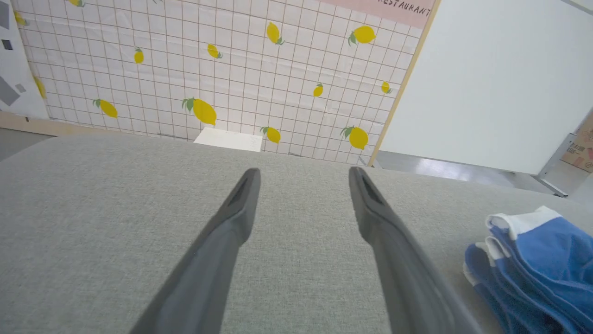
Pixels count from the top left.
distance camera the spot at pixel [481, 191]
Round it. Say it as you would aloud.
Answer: forty centimetres
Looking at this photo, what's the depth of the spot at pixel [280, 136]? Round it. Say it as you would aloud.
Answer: eighty-nine centimetres
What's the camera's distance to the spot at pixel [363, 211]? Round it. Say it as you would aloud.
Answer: nine centimetres
